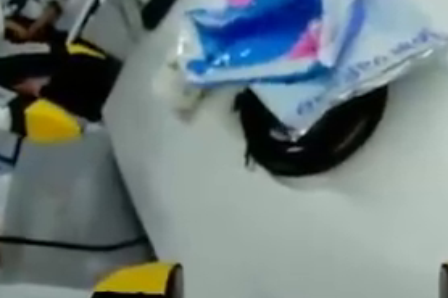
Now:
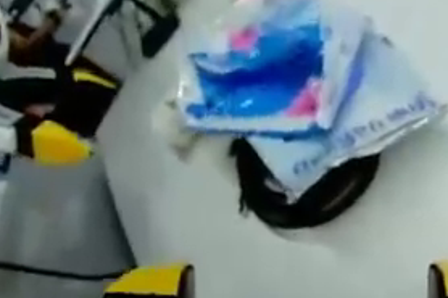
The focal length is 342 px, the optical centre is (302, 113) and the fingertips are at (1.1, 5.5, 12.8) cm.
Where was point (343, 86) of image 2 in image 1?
[344, 26]
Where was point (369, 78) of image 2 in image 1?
[371, 19]
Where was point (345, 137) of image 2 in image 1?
[349, 72]
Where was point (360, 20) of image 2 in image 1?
out of view
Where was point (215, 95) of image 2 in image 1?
[215, 50]
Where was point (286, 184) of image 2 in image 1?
[290, 125]
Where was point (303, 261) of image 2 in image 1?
[309, 211]
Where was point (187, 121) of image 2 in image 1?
[188, 78]
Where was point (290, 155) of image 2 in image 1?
[294, 97]
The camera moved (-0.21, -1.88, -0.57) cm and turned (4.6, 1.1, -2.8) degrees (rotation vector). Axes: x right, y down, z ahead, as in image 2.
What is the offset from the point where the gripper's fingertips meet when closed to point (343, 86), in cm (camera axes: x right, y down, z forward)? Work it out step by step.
Match in image 1: (344, 26)
Lens distortion: too large to triangulate
Depth by eye ≈ 21.4 cm
Right of the camera = (x - centre x) · depth / focal length = (343 - 302) · 21.4 / 342 = 2.6 cm
Down from the camera = (y - centre y) · depth / focal length = (86 - 113) · 21.4 / 342 = -1.7 cm
Offset = (right, down, depth) - fingertips = (2.6, -1.7, 21.4) - (1.1, 5.5, 12.8) = (1.5, -7.2, 8.6) cm
Between the fingers? no
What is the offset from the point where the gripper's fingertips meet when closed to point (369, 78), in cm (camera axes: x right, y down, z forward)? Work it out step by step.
Match in image 1: (371, 19)
Lens distortion: too large to triangulate
Depth by eye ≈ 22.8 cm
Right of the camera = (x - centre x) · depth / focal length = (369 - 302) · 22.8 / 342 = 4.5 cm
Down from the camera = (y - centre y) · depth / focal length = (78 - 113) · 22.8 / 342 = -2.3 cm
Offset = (right, down, depth) - fingertips = (4.5, -2.3, 22.8) - (1.1, 5.5, 12.8) = (3.4, -7.8, 10.0) cm
Between the fingers? no
